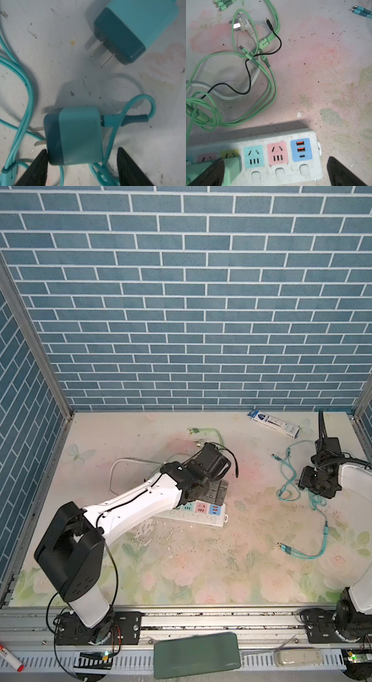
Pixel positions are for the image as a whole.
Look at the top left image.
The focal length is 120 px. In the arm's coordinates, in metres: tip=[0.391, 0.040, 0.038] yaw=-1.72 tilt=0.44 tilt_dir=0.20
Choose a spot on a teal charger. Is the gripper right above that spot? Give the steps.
Teal charger: pixel (136, 20)
Where the gripper would land: (79, 154)
Offset right in the picture ≈ 0.039 m
Offset up in the picture ≈ 0.094 m
Picture right, in the arm's axes = (cos(yaw), sin(yaw)) = (cos(-1.72), sin(-1.72)) = (-0.149, -0.989)
Picture up, in the arm's axes = (-sin(yaw), cos(yaw)) = (0.989, -0.149)
Move = offset right * picture right + offset up * picture up = 0.039 * (-0.149, -0.989) + 0.094 * (0.989, -0.149) = (0.087, -0.053) m
Target = tip + move = (0.391, 0.040) + (0.087, -0.053) = (0.478, -0.013) m
Distance to move = sqrt(0.087^2 + (-0.053)^2) = 0.102 m
Lined up (within 0.02 m)? 0.102 >= 0.02, so no
